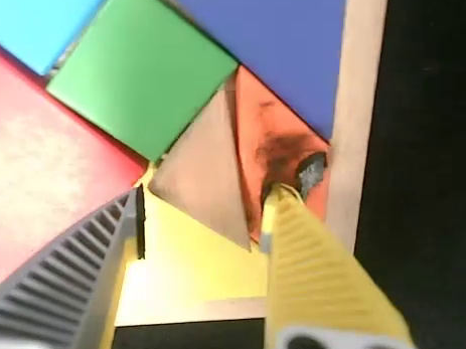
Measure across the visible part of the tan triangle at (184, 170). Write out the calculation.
Actual size ≈ 2.4 cm
Edge pixels: (154, 174), (238, 165)
Apparent size = sqrt((238 - 154)^2 + (174 - 165)^2) = 84 px
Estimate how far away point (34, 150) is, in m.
0.128
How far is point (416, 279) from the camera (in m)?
0.149
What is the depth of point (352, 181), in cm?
13.1
